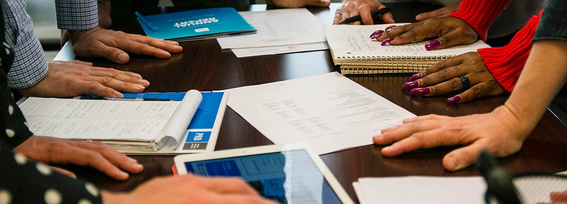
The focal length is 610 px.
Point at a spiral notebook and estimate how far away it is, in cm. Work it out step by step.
Pixel: (113, 120)
Endpoints: (24, 115), (189, 122)
Size in pixels = sqrt((189 - 24)^2 + (122 - 115)^2) = 165 px
Physical size ≈ 21.8 cm
Distance = focal length * physical size / size in pixels = 610 * 21.8 / 165 = 80.6 cm
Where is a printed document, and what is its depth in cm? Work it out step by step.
Pixel: (316, 111)
Endpoints: (229, 104), (412, 116)
Size in pixels = sqrt((412 - 229)^2 + (116 - 104)^2) = 183 px
Physical size ≈ 26.0 cm
Distance = focal length * physical size / size in pixels = 610 * 26.0 / 183 = 86.7 cm
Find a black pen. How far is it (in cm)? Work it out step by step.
Pixel: (125, 99)
Endpoints: (85, 99), (171, 100)
Size in pixels = sqrt((171 - 85)^2 + (100 - 99)^2) = 86 px
Physical size ≈ 12.6 cm
Distance = focal length * physical size / size in pixels = 610 * 12.6 / 86 = 89.4 cm
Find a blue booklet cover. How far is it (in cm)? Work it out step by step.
Pixel: (199, 121)
Endpoints: (75, 98), (219, 127)
Size in pixels = sqrt((219 - 75)^2 + (127 - 98)^2) = 147 px
Physical size ≈ 19.9 cm
Distance = focal length * physical size / size in pixels = 610 * 19.9 / 147 = 82.6 cm
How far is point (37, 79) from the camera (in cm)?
90.2
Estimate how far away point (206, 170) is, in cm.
70.2
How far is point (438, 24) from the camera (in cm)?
110.2
